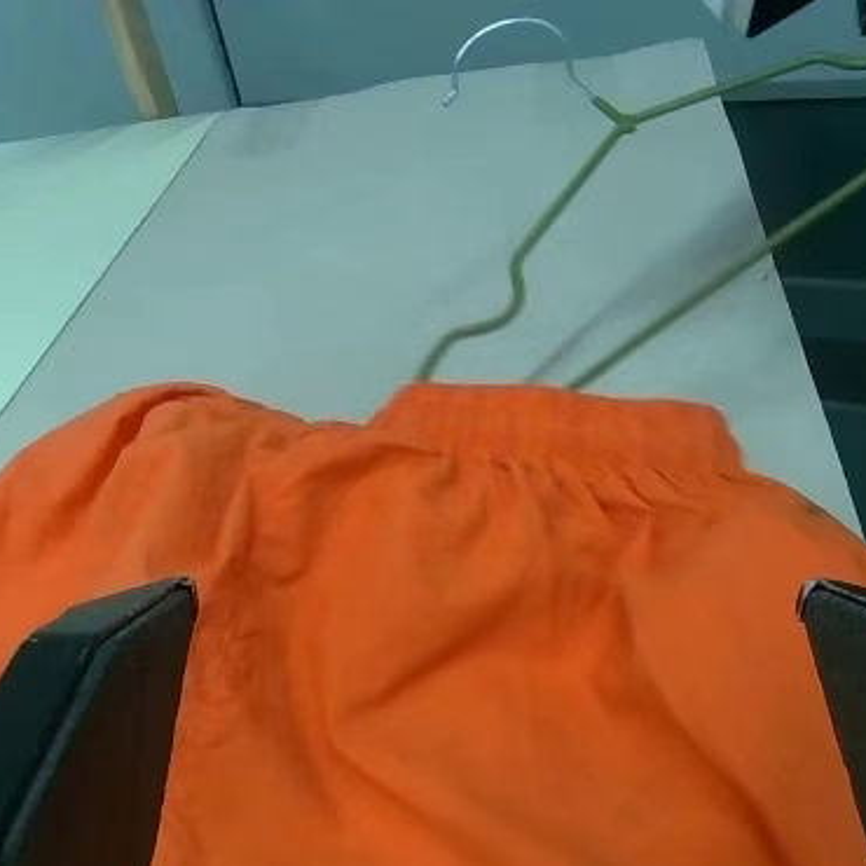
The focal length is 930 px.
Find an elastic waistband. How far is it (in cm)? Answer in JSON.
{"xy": [523, 422], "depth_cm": 32.6}
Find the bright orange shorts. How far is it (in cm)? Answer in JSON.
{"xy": [509, 789], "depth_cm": 24.8}
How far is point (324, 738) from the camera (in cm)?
27.2
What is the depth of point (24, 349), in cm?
54.8
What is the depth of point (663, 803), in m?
0.234
